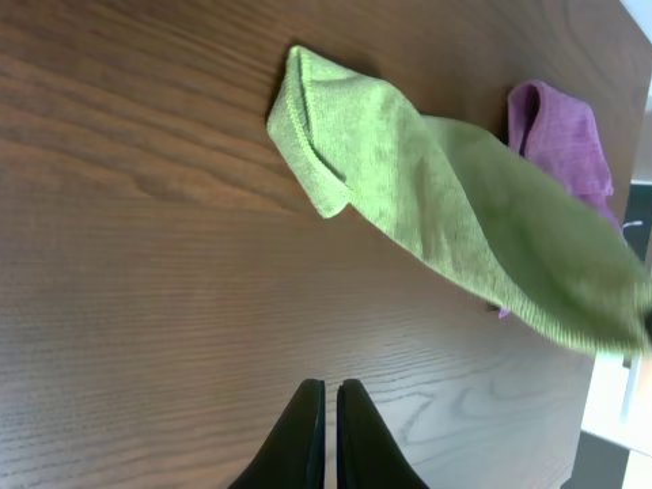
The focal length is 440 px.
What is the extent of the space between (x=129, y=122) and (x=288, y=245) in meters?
0.13

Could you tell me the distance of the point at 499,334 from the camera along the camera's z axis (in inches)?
21.43

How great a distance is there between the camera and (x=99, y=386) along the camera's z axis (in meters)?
0.24

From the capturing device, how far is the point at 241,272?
0.29 metres

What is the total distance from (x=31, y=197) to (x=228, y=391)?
0.553ft

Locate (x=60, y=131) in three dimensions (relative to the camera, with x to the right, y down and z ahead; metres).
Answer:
(-0.127, -0.054, 0.210)

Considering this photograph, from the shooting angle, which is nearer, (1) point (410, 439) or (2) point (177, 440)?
(2) point (177, 440)

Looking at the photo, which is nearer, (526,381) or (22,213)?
(22,213)

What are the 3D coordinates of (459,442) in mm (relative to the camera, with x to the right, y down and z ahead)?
(160, 236, 523)

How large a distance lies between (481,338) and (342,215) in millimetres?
280

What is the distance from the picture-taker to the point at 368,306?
0.38 meters

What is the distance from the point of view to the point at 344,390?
0.09 m

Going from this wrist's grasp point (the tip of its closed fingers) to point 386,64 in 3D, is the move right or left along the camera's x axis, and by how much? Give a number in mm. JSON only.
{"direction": "right", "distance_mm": 47}

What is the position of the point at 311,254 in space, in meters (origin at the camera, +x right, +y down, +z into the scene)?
(-0.010, 0.007, 0.325)

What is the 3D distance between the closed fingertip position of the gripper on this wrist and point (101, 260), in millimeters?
181

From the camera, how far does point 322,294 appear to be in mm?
339

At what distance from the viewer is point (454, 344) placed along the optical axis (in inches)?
18.87

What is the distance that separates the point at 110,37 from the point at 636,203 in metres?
1.16

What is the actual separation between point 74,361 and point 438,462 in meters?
0.42

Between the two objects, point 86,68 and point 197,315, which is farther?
point 197,315

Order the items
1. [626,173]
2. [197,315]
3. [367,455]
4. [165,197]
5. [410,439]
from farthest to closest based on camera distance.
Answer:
[626,173]
[410,439]
[197,315]
[165,197]
[367,455]

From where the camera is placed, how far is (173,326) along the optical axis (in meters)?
0.26

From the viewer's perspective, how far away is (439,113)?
0.40 meters

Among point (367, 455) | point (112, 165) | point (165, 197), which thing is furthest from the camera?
point (165, 197)

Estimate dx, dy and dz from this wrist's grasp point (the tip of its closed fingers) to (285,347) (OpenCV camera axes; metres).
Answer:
(-0.029, 0.041, 0.228)

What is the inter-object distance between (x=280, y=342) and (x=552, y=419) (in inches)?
24.30

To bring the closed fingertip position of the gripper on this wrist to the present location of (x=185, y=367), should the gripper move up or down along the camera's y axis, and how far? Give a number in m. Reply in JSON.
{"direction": "down", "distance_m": 0.042}
